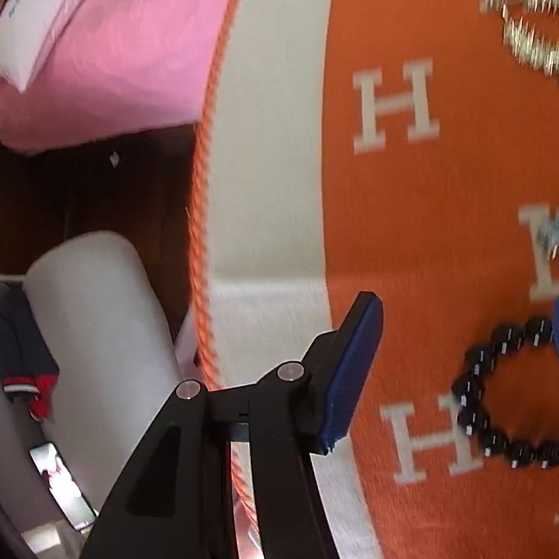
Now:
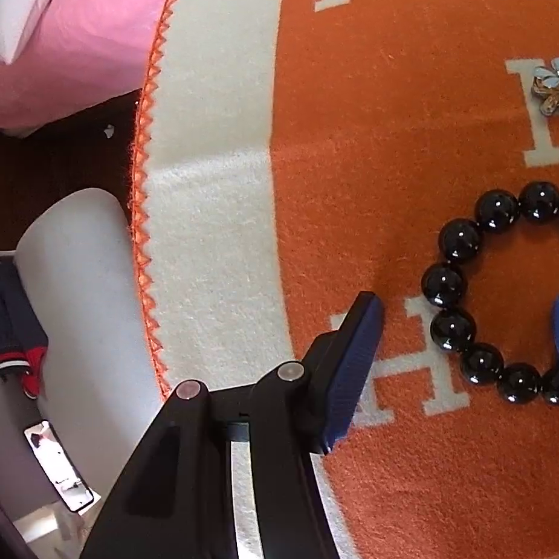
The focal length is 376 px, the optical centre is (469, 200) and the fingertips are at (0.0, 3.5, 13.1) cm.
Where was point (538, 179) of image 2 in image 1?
[540, 310]
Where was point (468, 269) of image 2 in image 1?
[485, 376]
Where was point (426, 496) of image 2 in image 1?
[447, 531]
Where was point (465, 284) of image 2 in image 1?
[483, 387]
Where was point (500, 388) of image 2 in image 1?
[506, 456]
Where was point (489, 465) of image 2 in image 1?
[495, 508]
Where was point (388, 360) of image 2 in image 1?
[424, 437]
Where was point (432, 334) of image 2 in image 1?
[458, 420]
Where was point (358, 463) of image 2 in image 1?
[395, 508]
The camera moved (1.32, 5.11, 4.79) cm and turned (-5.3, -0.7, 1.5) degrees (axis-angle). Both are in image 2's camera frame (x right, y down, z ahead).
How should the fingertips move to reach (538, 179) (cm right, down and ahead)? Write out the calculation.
Match in image 1: (540, 310)
Lens distortion: too large to triangulate
Depth by eye ~ 15.9 cm
Right of the camera = (x - centre x) * depth / focal length = (538 - 469) * 15.9 / 376 = 2.9 cm
Down from the camera = (y - centre y) * depth / focal length = (179 - 200) * 15.9 / 376 = -0.9 cm
From the fingertips = (right, down, depth) - fingertips = (2.9, -0.9, 15.9) - (0.0, 3.5, 13.1) = (2.9, -4.4, 2.8) cm
Would the fingertips close on that exact spot? no
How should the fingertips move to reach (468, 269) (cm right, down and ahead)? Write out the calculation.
Match in image 1: (485, 376)
Lens distortion: too large to triangulate
Depth by eye ~ 14.6 cm
Right of the camera = (x - centre x) * depth / focal length = (468 - 469) * 14.6 / 376 = 0.0 cm
Down from the camera = (y - centre y) * depth / focal length = (269 - 200) * 14.6 / 376 = 2.7 cm
From the fingertips = (right, down, depth) - fingertips = (0.0, 2.7, 14.6) - (0.0, 3.5, 13.1) = (0.0, -0.8, 1.5) cm
Would the fingertips close on that exact spot? no
